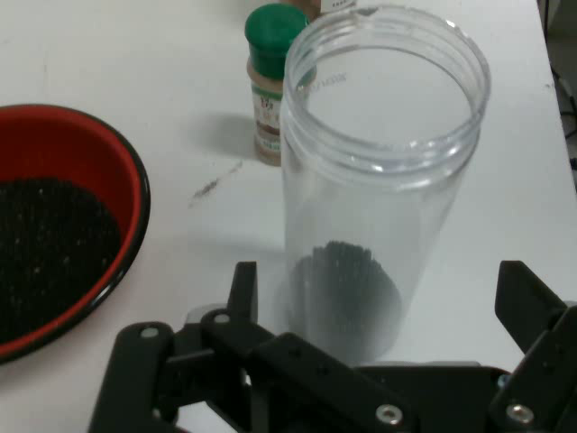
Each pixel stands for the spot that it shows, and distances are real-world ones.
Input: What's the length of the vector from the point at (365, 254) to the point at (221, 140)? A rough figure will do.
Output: 0.22 m
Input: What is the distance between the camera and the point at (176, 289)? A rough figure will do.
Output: 0.32 m
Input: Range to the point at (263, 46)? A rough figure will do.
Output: 0.29 m
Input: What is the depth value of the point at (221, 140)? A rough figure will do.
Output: 0.39 m
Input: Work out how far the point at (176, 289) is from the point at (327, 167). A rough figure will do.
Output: 0.19 m
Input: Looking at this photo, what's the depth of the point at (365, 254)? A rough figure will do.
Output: 0.20 m
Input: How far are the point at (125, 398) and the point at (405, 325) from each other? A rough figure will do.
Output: 0.23 m
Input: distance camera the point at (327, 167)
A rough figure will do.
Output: 0.16 m
